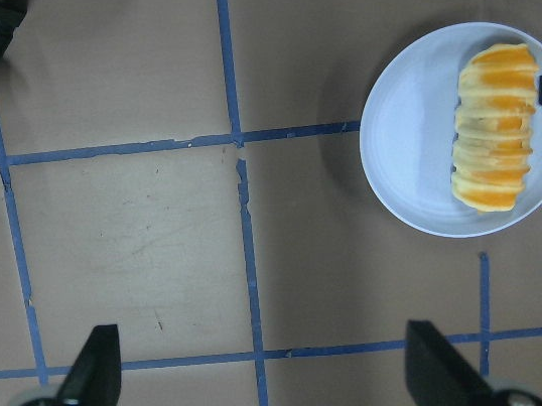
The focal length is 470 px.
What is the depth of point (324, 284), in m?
0.507
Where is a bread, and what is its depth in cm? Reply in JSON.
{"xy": [496, 130], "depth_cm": 42.1}
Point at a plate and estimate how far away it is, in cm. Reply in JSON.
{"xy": [406, 144], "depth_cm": 47.0}
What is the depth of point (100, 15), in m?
0.453
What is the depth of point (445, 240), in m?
0.495
